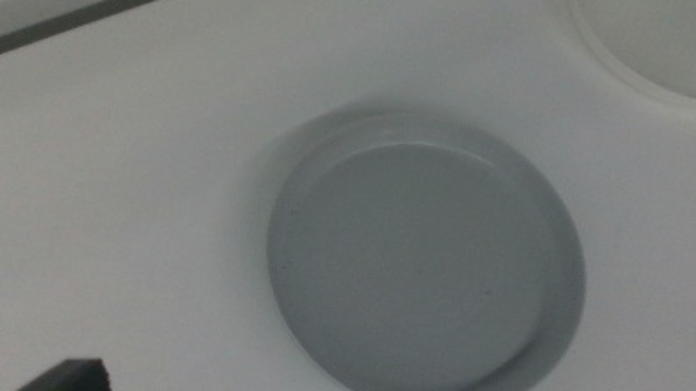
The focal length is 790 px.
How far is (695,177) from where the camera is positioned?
52.1 centimetres

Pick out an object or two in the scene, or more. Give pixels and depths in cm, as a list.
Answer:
- grey bowl (425, 274): 45.3 cm
- white bowl (679, 0): 59.4 cm

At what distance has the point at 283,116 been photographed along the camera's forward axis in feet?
1.646

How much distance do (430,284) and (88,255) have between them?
188 mm

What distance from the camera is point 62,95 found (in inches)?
19.35

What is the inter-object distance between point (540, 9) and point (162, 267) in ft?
1.071

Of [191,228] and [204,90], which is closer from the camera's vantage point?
[191,228]

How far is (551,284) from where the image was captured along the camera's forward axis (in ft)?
1.511

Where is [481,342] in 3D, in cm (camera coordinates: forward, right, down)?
(43.9, 7.5, 8.3)

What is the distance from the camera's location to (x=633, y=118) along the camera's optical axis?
53.8 centimetres

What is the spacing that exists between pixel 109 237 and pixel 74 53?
131 millimetres

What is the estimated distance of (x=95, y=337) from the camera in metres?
0.417

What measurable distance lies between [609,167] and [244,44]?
25.3 centimetres

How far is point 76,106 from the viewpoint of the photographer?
0.490 m

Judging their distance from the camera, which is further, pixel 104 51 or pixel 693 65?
pixel 693 65

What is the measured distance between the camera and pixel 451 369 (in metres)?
0.430

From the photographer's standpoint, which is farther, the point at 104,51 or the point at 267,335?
the point at 104,51

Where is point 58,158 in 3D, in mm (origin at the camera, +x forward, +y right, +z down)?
(466, -164, -21)
